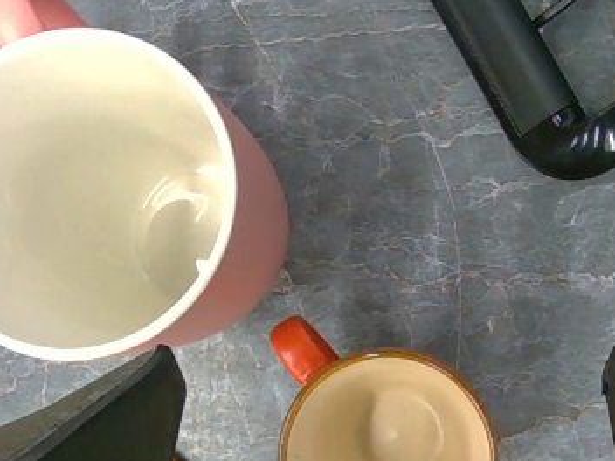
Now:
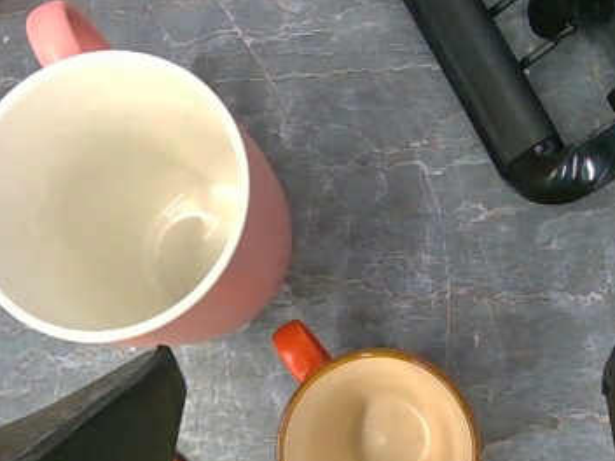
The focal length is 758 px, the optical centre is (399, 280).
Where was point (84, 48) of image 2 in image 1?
[45, 24]
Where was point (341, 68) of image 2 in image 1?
[337, 31]
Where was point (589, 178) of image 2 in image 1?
[611, 150]
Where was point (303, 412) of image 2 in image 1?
[306, 418]
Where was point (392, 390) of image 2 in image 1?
[401, 386]
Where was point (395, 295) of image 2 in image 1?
[402, 280]
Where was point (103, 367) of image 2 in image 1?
[99, 366]
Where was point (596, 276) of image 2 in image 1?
out of view
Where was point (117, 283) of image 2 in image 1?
[100, 280]
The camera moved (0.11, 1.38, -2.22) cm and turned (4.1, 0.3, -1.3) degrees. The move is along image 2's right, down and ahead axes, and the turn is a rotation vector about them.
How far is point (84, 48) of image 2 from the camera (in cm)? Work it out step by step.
In image 1: (45, 24)
Lens distortion: small
Corrected for the turn = (45, 24) rotated by (-4.1, -0.3, 1.3) degrees = (53, 75)
Disparity in x = 53 - 84 = -31 px
Pixels from centre = 53 - 399 = -346 px
Depth = (focal length * move right - pixels from centre * move ahead) / disparity = (758 * 0.11 - (-346) * (-2.22)) / (-31) = (83.38 - 768.12) / (-31) = -684.74 / (-31) = 22.1 cm
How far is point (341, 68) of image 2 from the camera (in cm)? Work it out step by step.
In image 1: (337, 31)
Lens distortion: small
Corrected for the turn = (337, 31) rotated by (-4.1, -0.3, 1.3) degrees = (339, 88)
Disparity in y = 88 - 68 = 20 px
Pixels from centre = 88 - 280 = -192 px
Depth = (focal length * move down - pixels from centre * move ahead) / disparity = (758 * 1.38 - (-192) * (-2.22)) / 20 = (1046.04 - 426.24) / 20 = 619.8 / 20 = 31.0 cm
